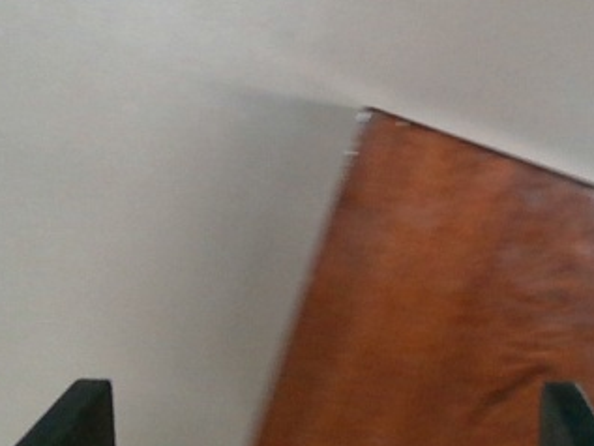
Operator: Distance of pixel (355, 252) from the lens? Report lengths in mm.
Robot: ~451 millimeters
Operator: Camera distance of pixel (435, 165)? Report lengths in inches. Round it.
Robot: ~17 inches
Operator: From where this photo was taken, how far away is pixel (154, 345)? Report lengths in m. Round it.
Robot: ~0.70 meters
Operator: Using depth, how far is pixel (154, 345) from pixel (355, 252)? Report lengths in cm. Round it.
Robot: ~32 centimeters
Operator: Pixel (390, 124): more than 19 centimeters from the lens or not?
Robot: Yes
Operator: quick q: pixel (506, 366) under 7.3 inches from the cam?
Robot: No
